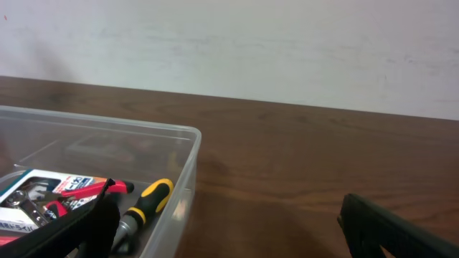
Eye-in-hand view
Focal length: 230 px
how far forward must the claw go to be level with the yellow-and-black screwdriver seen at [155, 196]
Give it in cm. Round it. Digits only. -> 15
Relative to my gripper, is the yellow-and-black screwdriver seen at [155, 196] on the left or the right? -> left
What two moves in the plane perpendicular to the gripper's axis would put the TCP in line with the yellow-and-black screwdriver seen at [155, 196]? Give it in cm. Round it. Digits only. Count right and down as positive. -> -9, 12
